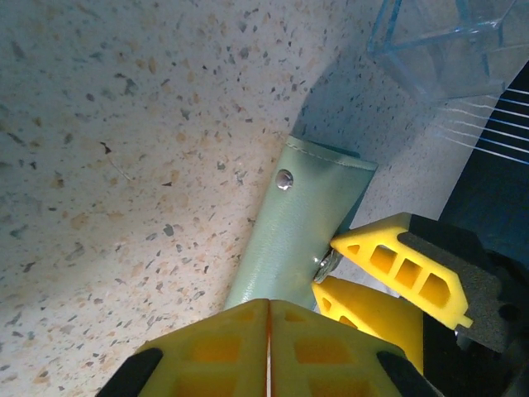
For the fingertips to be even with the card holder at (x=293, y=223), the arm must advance 3.7 cm.
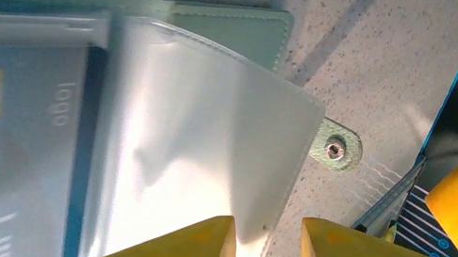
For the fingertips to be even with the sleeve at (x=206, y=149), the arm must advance 1.2 cm.
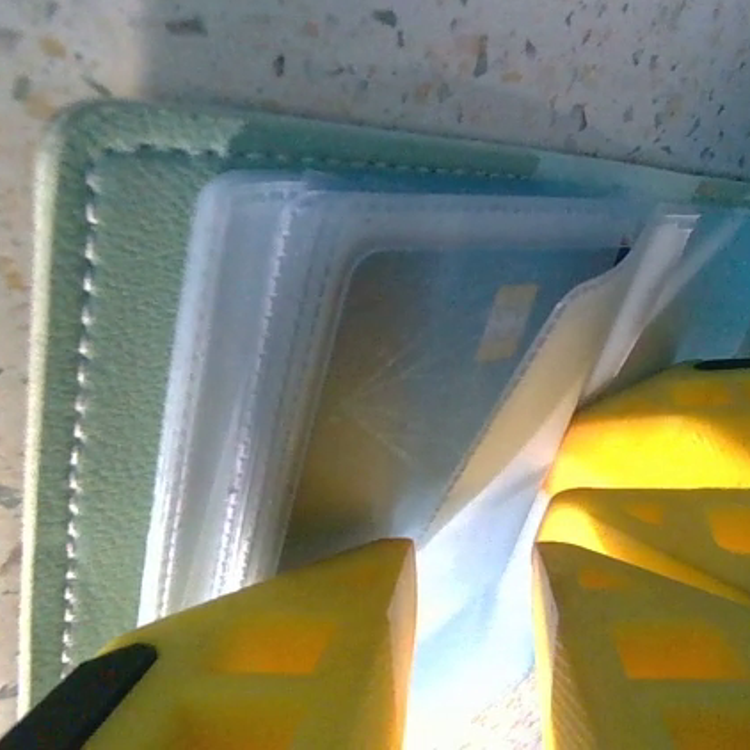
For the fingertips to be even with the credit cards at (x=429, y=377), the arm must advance 0.5 cm.
